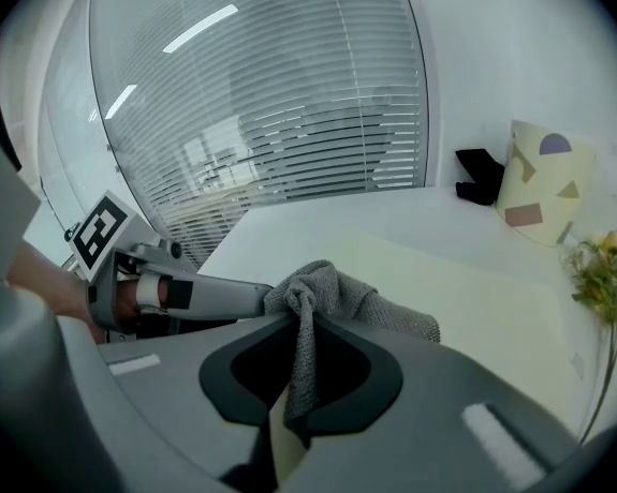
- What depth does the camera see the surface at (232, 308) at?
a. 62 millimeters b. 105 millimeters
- b.
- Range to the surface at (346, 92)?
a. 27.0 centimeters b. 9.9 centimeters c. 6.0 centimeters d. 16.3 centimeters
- a.
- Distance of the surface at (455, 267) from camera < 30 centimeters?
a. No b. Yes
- b.
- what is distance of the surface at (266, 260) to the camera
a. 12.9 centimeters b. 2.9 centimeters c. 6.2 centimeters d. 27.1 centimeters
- d.
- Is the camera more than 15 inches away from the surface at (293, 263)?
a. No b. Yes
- a.
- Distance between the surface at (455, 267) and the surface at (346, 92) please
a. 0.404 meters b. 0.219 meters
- a.
